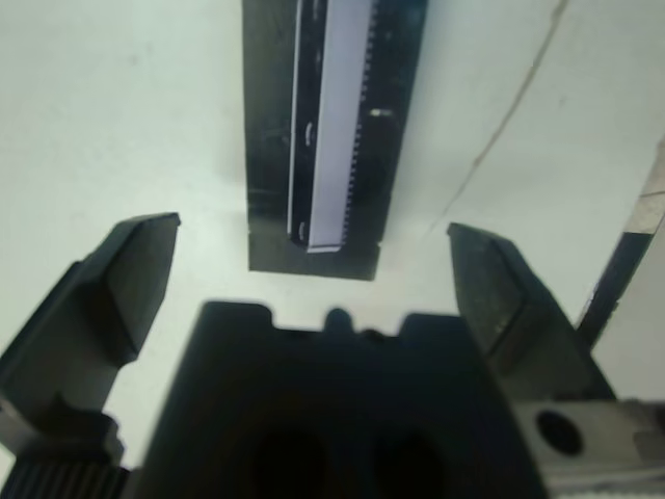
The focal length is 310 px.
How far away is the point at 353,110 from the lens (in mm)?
101

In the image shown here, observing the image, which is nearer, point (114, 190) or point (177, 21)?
point (177, 21)

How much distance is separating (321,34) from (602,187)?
13.3 cm

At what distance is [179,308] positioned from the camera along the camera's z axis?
177 millimetres

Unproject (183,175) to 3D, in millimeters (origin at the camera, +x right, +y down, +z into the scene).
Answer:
(-59, -34, 139)

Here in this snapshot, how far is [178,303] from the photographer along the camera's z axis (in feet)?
0.573

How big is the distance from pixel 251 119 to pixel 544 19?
0.360 ft

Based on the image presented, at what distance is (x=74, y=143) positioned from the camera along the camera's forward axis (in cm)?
13.6

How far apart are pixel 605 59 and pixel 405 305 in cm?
12.9

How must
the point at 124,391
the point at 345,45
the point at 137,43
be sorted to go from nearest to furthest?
the point at 345,45
the point at 137,43
the point at 124,391

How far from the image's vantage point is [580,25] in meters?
0.105

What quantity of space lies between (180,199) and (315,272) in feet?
0.241

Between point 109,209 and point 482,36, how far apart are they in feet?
0.575

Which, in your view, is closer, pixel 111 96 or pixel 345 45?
pixel 345 45

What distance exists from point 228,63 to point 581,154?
0.147m

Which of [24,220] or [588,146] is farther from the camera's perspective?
[24,220]

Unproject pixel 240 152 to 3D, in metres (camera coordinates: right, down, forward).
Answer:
(-0.032, -0.043, 0.132)

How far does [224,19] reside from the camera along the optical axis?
0.366 ft

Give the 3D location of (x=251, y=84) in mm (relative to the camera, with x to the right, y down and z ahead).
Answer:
(-21, -56, 103)

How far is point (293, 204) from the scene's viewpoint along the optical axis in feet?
0.386

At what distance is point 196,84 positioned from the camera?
0.400 ft

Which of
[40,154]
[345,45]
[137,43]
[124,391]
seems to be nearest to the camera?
[345,45]

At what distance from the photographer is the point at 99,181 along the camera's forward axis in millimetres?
143
